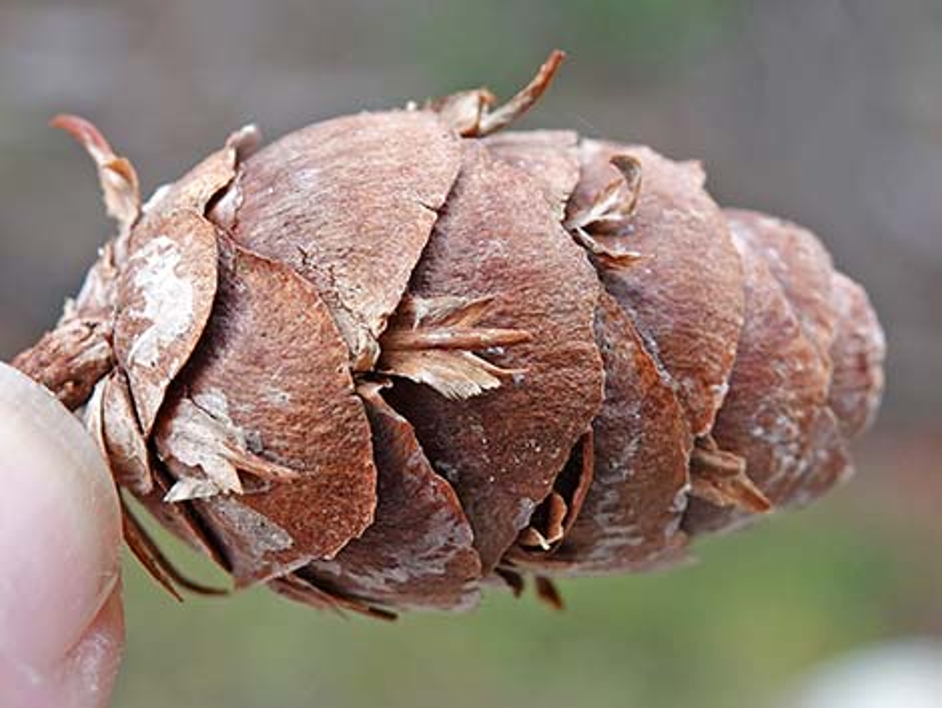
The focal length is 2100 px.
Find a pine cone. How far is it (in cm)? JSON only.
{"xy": [453, 360], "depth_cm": 13.7}
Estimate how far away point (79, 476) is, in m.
0.145
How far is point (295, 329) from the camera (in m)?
0.138
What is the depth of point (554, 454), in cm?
14.1
